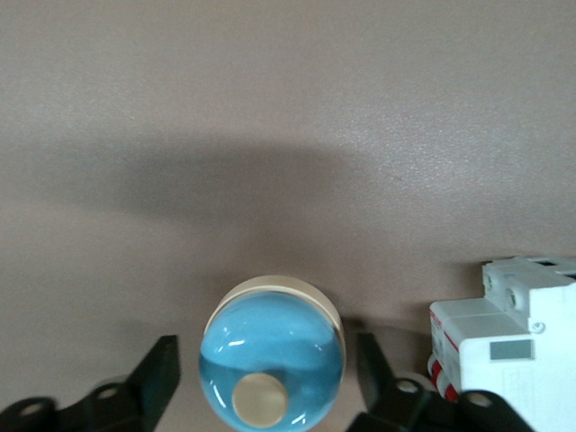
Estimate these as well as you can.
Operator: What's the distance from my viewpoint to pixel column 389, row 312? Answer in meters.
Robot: Pixel column 389, row 312 sits about 0.153 meters away.
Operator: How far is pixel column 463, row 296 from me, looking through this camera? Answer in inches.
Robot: About 5.9 inches.
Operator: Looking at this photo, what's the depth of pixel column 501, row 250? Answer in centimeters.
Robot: I'd say 14.5 centimeters.
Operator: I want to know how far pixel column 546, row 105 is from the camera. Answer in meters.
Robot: 0.136 meters or so.
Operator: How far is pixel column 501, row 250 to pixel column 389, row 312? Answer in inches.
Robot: It's about 2.1 inches.
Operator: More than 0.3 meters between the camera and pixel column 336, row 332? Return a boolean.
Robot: false
